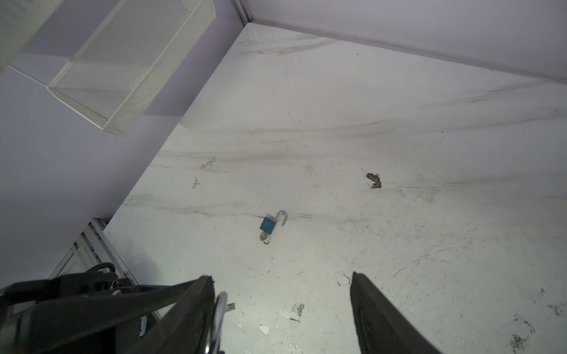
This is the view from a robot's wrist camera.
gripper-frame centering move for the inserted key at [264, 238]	2.6 centimetres left and 19.6 centimetres down
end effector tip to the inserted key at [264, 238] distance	30.3 centimetres
